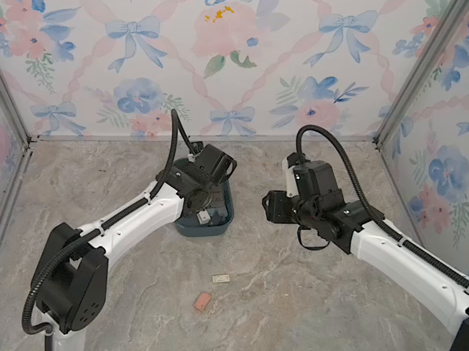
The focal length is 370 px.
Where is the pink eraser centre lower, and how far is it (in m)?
(203, 297), 0.889 m
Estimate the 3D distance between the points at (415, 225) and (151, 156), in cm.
80.7
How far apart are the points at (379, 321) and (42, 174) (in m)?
0.980
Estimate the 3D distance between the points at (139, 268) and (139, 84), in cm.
53.4
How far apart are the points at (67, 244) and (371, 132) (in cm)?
111.9
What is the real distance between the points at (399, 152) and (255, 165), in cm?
45.8
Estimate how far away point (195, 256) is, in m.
0.963
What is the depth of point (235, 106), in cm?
117.1
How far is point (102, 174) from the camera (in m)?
1.134
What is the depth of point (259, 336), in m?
0.842
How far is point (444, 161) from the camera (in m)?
0.977
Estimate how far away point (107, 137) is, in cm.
126.0
